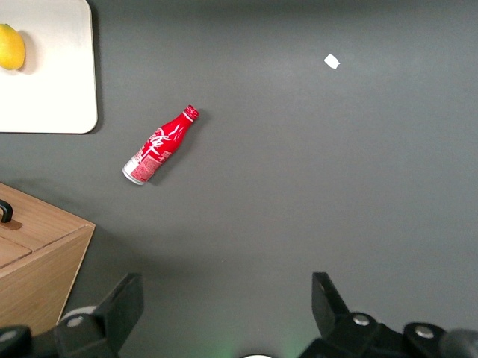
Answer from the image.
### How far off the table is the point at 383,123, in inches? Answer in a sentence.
It's 0.0 inches up.

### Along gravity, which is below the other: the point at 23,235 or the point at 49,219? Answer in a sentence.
The point at 49,219 is lower.

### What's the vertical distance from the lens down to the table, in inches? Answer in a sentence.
It's 23.5 inches up.

